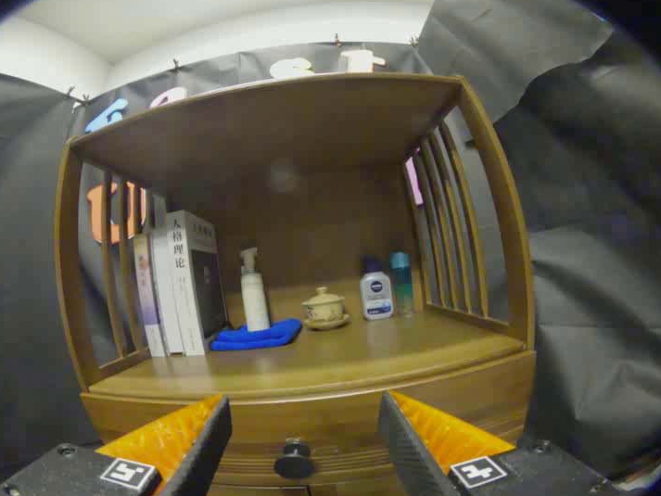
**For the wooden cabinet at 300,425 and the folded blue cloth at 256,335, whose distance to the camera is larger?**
folded blue cloth

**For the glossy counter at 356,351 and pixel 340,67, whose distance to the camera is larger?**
pixel 340,67

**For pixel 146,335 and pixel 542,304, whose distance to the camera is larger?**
pixel 542,304

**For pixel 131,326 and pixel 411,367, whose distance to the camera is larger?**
pixel 131,326

